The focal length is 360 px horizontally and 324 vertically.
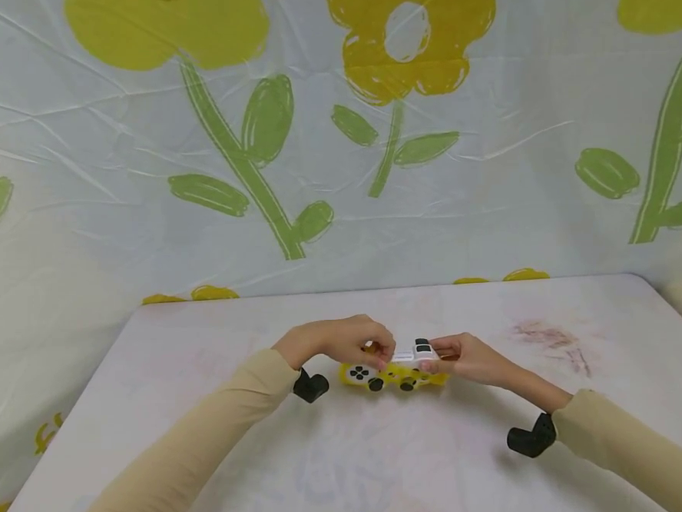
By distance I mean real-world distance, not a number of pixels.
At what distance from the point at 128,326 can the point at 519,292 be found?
764 millimetres

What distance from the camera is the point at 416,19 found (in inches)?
15.58

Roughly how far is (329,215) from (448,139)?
0.222m

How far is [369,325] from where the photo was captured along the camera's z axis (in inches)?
18.40

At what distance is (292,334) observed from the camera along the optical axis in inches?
17.00

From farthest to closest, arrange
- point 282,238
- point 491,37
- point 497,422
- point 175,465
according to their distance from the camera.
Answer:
point 282,238, point 497,422, point 491,37, point 175,465

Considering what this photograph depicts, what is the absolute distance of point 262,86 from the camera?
466mm

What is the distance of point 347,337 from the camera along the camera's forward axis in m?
0.444

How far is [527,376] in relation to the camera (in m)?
0.419

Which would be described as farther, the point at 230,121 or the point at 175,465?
the point at 230,121

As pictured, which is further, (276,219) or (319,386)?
(276,219)

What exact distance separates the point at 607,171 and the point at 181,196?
661 millimetres

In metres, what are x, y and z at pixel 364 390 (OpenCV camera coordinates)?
(0.036, 0.225, 0.553)

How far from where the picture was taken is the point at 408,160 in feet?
1.709

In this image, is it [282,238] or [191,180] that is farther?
[282,238]

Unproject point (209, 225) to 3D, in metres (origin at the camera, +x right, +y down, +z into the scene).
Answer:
(-0.224, -0.058, 0.627)

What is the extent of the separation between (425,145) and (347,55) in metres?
0.165

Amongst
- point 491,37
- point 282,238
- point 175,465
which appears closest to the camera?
point 175,465

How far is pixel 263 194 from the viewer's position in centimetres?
58.2

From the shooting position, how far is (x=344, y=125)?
1.594 ft

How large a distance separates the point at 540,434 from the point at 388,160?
0.417 m

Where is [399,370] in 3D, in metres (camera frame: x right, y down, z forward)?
(0.082, 0.174, 0.497)

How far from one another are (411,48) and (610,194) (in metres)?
0.406
